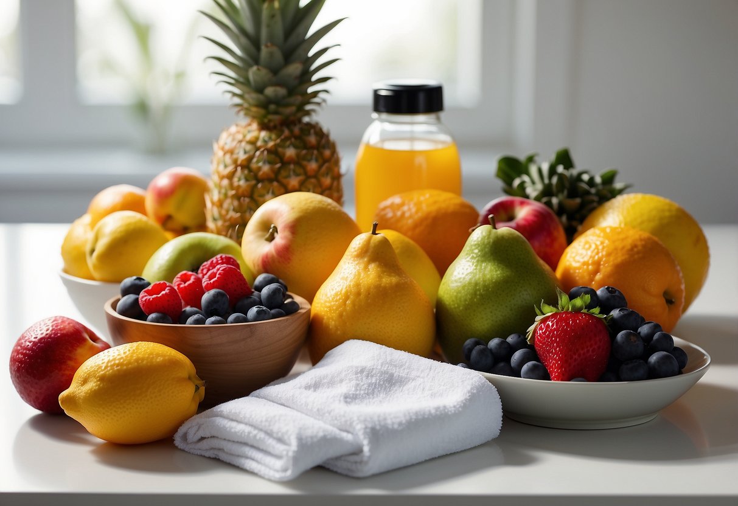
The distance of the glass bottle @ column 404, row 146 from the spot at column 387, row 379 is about 37.0 centimetres.
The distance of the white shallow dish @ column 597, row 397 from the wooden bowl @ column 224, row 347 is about 23.8 centimetres.
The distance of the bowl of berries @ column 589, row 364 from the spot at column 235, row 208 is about 40.0 centimetres.
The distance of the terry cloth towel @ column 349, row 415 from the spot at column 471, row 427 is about 7.9 centimetres.
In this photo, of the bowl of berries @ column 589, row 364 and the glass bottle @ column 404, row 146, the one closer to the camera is the bowl of berries.
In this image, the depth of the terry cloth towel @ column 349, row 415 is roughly 73.3 centimetres.
